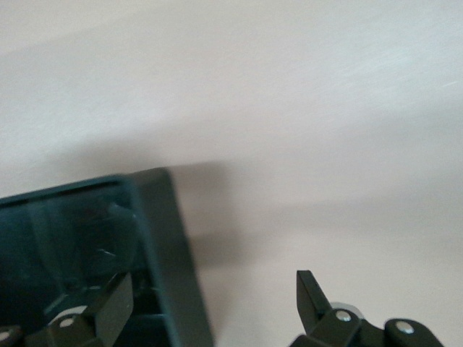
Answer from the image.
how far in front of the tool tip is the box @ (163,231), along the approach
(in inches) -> 2.7 inches
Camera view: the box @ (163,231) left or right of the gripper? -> left
